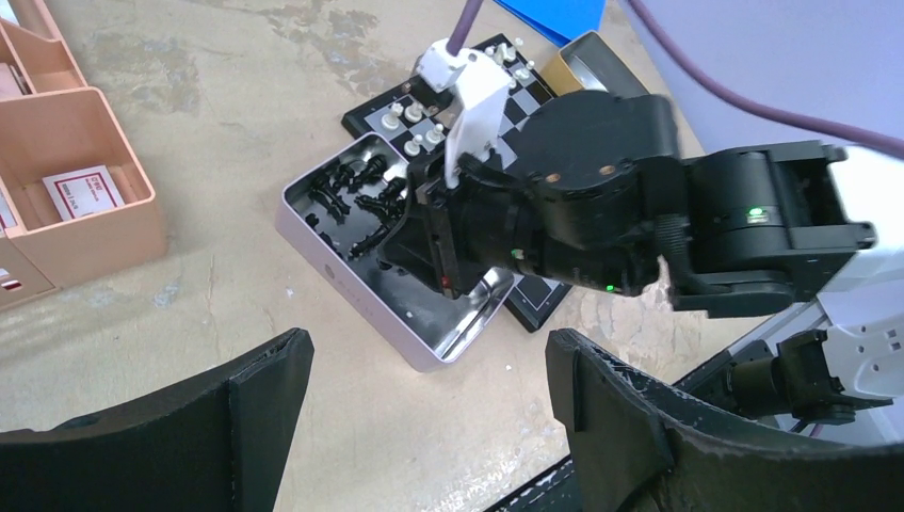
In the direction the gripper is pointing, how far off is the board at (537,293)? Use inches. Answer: 8.2 in
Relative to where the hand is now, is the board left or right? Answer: right
